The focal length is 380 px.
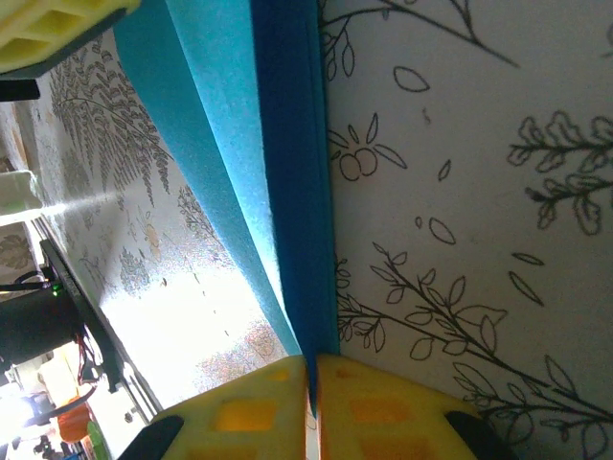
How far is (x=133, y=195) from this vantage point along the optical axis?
0.164 m

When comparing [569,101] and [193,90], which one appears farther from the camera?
[193,90]

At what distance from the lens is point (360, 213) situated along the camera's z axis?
7.1cm

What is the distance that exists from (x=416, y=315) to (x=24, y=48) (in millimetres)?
99

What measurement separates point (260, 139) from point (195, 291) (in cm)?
8.4

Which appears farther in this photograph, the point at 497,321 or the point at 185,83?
the point at 185,83

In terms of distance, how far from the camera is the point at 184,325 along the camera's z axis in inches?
6.48

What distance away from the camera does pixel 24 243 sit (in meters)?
0.625

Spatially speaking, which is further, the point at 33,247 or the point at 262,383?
the point at 33,247

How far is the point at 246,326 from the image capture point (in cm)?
12.0

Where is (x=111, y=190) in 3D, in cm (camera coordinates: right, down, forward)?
(-9.9, -2.0, 18.7)

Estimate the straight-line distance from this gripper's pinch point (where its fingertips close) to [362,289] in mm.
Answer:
30

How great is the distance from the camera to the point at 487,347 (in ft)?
0.195

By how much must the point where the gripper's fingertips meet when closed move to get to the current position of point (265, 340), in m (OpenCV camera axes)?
(-0.014, -0.002, 0.020)

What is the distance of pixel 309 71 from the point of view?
0.066 m

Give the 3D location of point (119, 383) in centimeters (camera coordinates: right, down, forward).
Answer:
(-17.6, 14.3, 34.3)

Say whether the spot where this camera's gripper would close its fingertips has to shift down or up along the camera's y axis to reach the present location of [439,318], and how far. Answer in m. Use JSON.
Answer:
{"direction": "up", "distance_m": 0.020}

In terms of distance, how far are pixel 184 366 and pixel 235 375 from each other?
0.189 feet

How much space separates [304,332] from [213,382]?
3.73 inches

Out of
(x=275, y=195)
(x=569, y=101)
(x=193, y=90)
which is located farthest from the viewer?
(x=193, y=90)

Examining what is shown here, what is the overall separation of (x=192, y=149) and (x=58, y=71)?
14.3 cm

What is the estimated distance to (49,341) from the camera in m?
0.355

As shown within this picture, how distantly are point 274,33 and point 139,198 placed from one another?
0.386 ft

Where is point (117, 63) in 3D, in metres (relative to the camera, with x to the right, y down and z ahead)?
(-0.070, -0.060, 0.135)

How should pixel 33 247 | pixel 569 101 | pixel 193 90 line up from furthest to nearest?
pixel 33 247
pixel 193 90
pixel 569 101

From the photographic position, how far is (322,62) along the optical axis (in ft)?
0.220

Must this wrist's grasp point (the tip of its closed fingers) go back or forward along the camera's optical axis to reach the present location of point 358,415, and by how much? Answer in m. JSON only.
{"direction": "back", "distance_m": 0.027}
